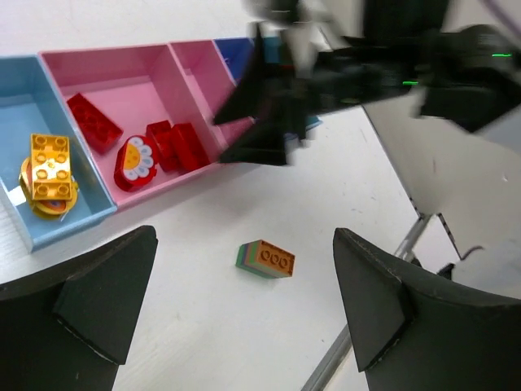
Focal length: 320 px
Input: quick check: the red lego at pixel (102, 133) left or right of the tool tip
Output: left
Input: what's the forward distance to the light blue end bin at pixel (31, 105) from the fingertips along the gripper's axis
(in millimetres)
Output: roughly 217 millimeters
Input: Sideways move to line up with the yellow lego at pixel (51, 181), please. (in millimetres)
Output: 185 millimeters left
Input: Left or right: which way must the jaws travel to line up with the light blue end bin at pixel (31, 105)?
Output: left
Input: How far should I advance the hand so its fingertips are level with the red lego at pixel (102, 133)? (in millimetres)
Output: roughly 205 millimeters
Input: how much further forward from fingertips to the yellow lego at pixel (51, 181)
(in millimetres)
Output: roughly 117 millimeters
